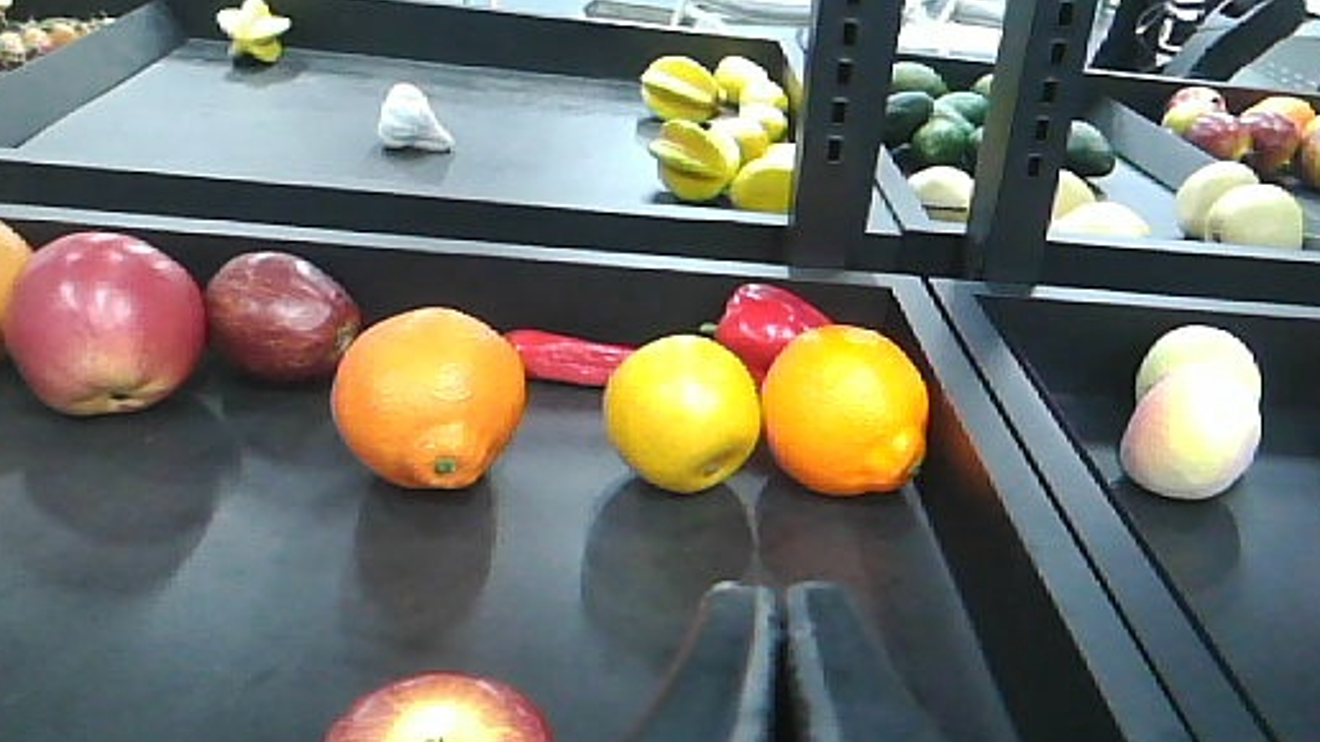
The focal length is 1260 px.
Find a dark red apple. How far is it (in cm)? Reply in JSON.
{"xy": [285, 321], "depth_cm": 71.6}
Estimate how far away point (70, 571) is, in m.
0.567
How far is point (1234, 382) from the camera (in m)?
0.738
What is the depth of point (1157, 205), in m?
1.341
